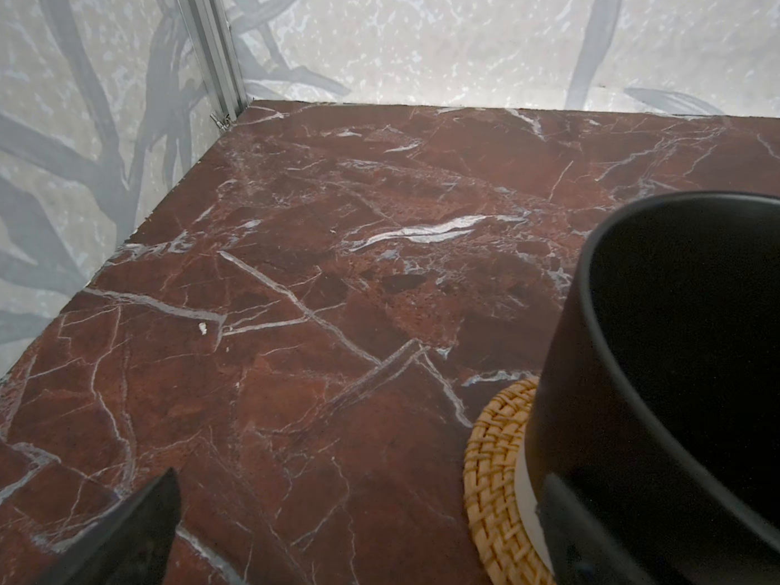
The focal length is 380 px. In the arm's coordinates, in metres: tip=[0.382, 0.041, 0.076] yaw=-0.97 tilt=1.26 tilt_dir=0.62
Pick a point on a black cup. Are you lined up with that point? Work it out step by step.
Black cup: pixel (723, 382)
Where the gripper would land, going straight down: (369, 563)
Gap right in the picture ~ 0.115 m
Gap up in the picture ~ 0.029 m
Picture right, in the arm's axes = (cos(yaw), sin(yaw)) = (cos(-0.97), sin(-0.97)) = (0.565, -0.825)
Picture up, in the arm's axes = (-sin(yaw), cos(yaw)) = (0.825, 0.565)
Move = gap right * picture right + gap up * picture up = 0.115 * (0.565, -0.825) + 0.029 * (0.825, 0.565) = (0.089, -0.078) m
Goal = tip + move = (0.382, 0.041) + (0.089, -0.078) = (0.471, -0.037) m
Length of the move = sqrt(0.089**2 + (-0.078)**2) = 0.118 m
Lined up (within 0.02 m)? 0.118 >= 0.02, so no
